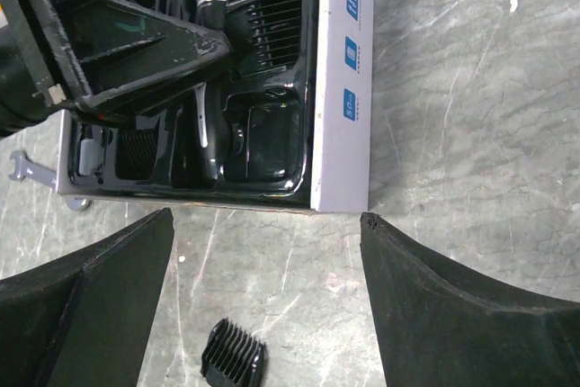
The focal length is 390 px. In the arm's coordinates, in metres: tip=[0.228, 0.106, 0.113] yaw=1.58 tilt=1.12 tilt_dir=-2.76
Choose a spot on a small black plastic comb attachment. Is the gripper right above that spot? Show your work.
Small black plastic comb attachment: pixel (236, 353)
Where the gripper would land: (377, 218)
Error right in the image ≈ -0.108 m
Error up in the image ≈ -0.097 m
Image right, in the arm's axes = (cos(yaw), sin(yaw)) = (cos(1.58), sin(1.58)) = (-0.009, 1.000)
Image up, in the arm's axes = (-sin(yaw), cos(yaw)) = (-1.000, -0.009)
Move = error right × image right + error up × image up = -0.108 × (-0.009, 1.000) + (-0.097) × (-1.000, -0.009) = (0.098, -0.107) m
Goal = tip + move = (0.228, 0.106) + (0.098, -0.107) = (0.326, -0.001) m
Distance to move = √(0.098² + (-0.107)²) = 0.145 m
Lined up (within 0.02 m)? 0.145 ≥ 0.02, so no
